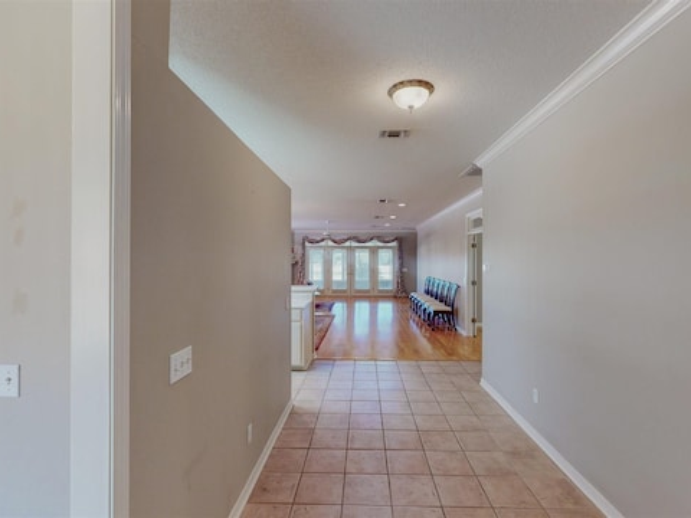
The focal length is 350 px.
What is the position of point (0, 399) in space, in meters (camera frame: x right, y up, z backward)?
(-0.98, -0.40, -1.03)

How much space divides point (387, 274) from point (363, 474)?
11209 millimetres

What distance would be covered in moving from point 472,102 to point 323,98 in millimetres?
1069

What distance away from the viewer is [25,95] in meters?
1.03

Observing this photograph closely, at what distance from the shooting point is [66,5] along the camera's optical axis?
3.32ft

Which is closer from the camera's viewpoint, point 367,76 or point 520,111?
point 367,76

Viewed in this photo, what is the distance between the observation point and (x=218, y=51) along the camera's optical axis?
75.0 inches

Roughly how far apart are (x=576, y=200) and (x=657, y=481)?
1544 millimetres

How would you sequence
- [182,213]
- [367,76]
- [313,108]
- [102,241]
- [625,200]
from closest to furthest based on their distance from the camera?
[102,241] → [182,213] → [625,200] → [367,76] → [313,108]

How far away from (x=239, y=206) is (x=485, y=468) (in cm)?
237

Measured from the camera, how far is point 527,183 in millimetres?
2900

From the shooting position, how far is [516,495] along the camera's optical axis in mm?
2113

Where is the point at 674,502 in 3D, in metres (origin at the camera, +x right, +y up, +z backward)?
(1.43, -1.06, -1.50)

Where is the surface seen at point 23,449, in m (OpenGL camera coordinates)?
(-0.91, -0.54, -1.02)

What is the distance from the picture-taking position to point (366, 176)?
4596mm

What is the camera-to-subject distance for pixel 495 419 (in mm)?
3128

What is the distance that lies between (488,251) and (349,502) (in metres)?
2.80

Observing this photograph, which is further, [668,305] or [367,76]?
[367,76]

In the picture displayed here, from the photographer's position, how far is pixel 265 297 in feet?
8.55

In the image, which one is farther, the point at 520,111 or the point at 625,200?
the point at 520,111

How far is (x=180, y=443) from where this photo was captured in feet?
4.45

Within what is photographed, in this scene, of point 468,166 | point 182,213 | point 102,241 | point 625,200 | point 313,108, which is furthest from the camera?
point 468,166

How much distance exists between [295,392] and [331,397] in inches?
16.6
